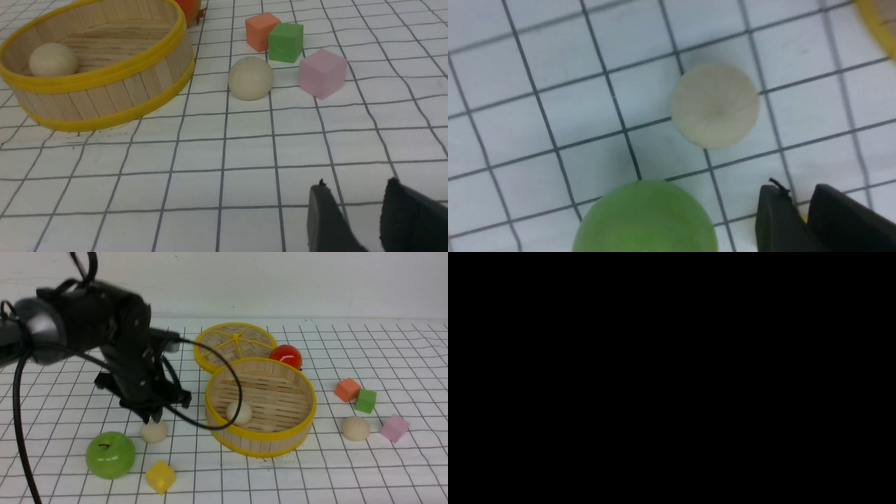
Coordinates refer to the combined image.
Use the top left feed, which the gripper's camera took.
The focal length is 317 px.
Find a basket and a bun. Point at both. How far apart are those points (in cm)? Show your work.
Basket: at (104, 73), depth ~ 31.2 cm
Bun: at (52, 59), depth ~ 36.4 cm
Difference in the image plane ~ 8.3 cm
Depth difference = 36.4 - 31.2 = 5.2 cm
Straight-line distance = sqrt(difference in the image plane**2 + depth difference**2) = sqrt(8.3**2 + 5.2**2) = 9.8 cm
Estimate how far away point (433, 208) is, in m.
0.091
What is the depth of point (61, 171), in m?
0.316
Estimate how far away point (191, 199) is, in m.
0.267
